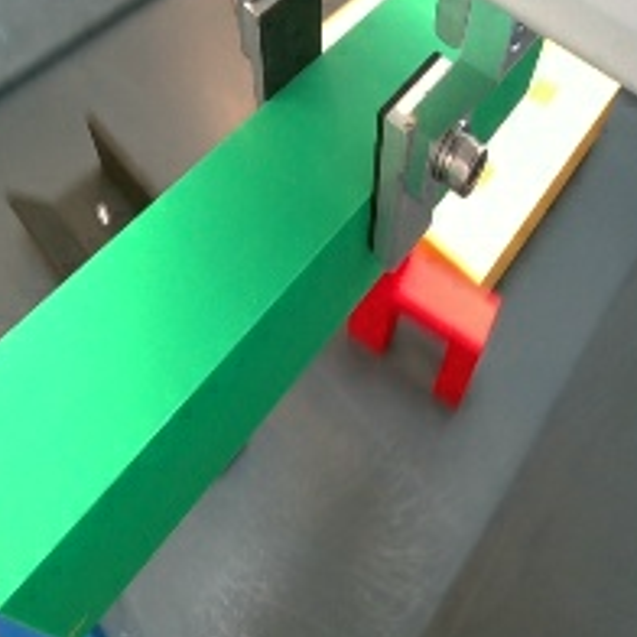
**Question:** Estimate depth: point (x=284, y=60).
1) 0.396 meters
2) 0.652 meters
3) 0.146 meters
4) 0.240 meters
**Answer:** 3) 0.146 meters

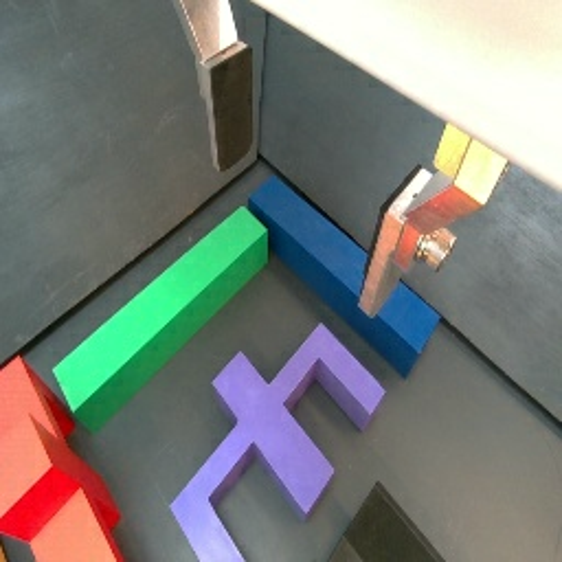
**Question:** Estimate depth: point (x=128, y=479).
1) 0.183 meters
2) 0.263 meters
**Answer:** 2) 0.263 meters

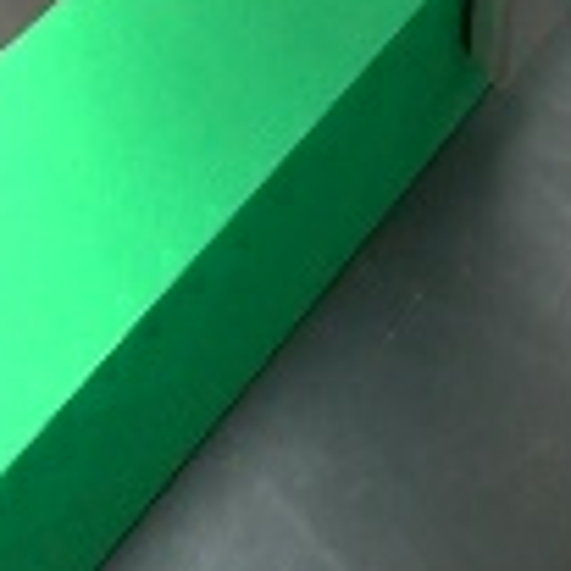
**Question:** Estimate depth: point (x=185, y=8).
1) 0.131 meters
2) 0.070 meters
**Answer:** 1) 0.131 meters

